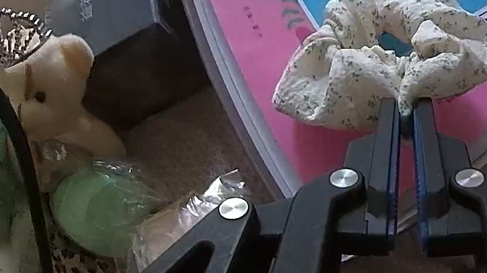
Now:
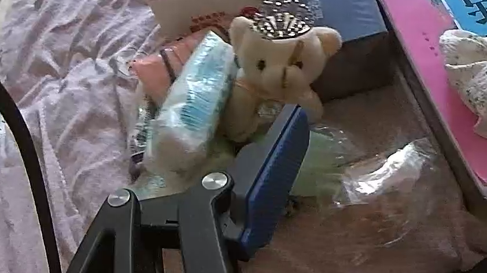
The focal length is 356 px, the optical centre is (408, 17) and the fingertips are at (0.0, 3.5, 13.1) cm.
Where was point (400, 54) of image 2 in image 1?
[198, 46]
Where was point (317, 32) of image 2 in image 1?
[60, 44]
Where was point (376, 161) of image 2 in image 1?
[178, 209]
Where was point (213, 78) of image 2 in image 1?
out of view
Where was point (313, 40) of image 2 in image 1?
[51, 58]
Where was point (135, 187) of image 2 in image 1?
out of view
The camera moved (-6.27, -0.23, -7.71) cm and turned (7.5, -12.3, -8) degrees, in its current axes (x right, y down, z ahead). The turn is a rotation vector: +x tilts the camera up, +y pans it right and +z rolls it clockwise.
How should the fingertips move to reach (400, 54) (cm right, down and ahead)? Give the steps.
Same point in image 1: (198, 46)
Lens distortion: too large to triangulate
Depth by eye ~ 24.1 cm
Right of the camera = (x - centre x) * depth / focal length = (400 - 408) * 24.1 / 356 = -0.5 cm
Down from the camera = (y - centre y) * depth / focal length = (54 - 17) * 24.1 / 356 = 2.5 cm
Offset = (right, down, depth) - fingertips = (-0.5, 2.5, 24.1) - (0.0, 3.5, 13.1) = (-0.5, -1.0, 11.0) cm
Would the fingertips close on that exact spot? no
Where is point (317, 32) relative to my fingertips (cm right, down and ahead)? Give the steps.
Same point in image 1: (60, 44)
Lens distortion: too large to triangulate
Depth by eye ~ 18.6 cm
Right of the camera = (x - centre x) * depth / focal length = (317 - 408) * 18.6 / 356 = -4.8 cm
Down from the camera = (y - centre y) * depth / focal length = (32 - 17) * 18.6 / 356 = 0.8 cm
Offset = (right, down, depth) - fingertips = (-4.8, 0.8, 18.6) - (0.0, 3.5, 13.1) = (-4.8, -2.7, 5.5) cm
Would the fingertips close on that exact spot? no
